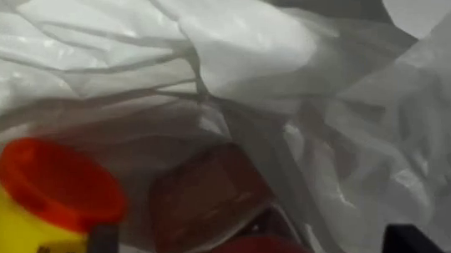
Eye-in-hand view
- What would you say the width of the orange lid located at (x=57, y=183) is?
[a] 4.9cm
[b] 2.4cm
- a
